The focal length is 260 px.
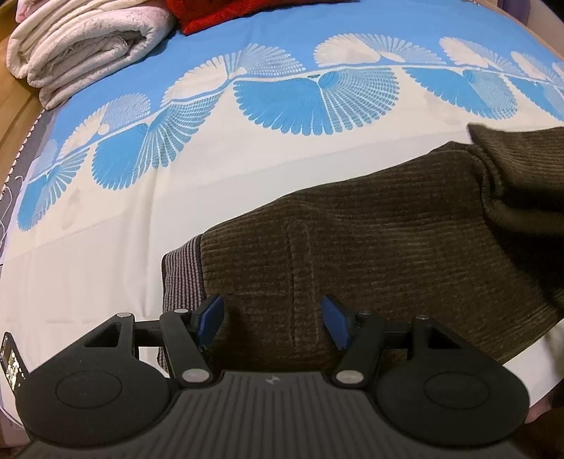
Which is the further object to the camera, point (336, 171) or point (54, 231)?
point (54, 231)

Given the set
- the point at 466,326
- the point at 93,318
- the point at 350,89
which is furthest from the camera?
the point at 350,89

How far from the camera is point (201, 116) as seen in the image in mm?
377

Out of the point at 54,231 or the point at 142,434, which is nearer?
the point at 142,434

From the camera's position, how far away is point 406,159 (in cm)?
28.6

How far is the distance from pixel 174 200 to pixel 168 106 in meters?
0.231

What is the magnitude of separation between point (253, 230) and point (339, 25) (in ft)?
1.980

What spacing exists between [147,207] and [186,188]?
0.060m

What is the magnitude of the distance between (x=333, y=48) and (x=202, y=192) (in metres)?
0.404

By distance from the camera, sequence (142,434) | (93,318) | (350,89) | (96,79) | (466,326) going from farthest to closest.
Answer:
(96,79), (350,89), (93,318), (466,326), (142,434)

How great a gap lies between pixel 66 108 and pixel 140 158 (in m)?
0.599

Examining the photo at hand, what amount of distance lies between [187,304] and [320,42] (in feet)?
1.803

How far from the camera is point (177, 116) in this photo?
391 mm

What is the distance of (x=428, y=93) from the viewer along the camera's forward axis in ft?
1.099

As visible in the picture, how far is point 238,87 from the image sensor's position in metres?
0.396

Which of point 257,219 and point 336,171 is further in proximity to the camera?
point 336,171

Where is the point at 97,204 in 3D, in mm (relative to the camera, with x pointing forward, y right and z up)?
(342, -279, 47)

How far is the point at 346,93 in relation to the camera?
35.4 centimetres

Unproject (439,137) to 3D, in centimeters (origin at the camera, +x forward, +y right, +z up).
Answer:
(29.4, 22.6, 13.5)

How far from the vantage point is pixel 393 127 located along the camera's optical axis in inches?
12.23

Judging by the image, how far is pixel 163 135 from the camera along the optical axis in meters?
0.375

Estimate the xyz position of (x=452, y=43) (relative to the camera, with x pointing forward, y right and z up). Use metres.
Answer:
(0.407, 0.444, 0.479)

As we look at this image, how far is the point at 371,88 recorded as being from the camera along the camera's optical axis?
1.162 feet
